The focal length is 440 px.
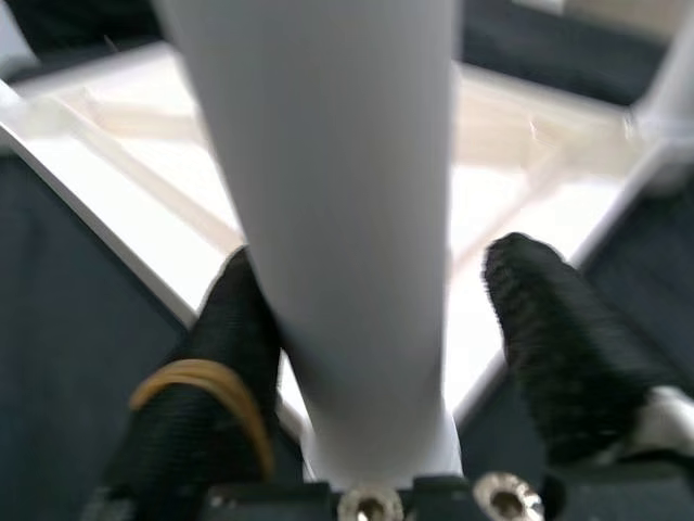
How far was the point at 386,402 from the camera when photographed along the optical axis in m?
0.09

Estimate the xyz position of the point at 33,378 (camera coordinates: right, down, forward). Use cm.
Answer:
(-16.2, 6.2, 22.1)

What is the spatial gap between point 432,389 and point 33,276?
27.9 cm

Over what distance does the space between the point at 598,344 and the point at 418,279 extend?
0.03 metres

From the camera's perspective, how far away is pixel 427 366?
8.6cm

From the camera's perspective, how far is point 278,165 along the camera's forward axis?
5.8cm

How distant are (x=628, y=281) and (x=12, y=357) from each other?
0.35 meters

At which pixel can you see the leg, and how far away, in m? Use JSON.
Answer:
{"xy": [335, 163], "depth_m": 0.058}

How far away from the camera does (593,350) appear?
2.40 inches

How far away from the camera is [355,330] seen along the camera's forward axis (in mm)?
71

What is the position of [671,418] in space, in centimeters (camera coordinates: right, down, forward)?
(4.4, 2.2, 6.0)

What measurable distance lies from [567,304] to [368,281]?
0.03 metres

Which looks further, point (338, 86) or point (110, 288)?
point (110, 288)

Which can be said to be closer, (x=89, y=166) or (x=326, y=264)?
(x=326, y=264)

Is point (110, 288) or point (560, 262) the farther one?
point (110, 288)

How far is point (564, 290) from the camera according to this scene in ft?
0.23

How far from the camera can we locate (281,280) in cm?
6.8

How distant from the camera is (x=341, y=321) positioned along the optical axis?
0.229 feet
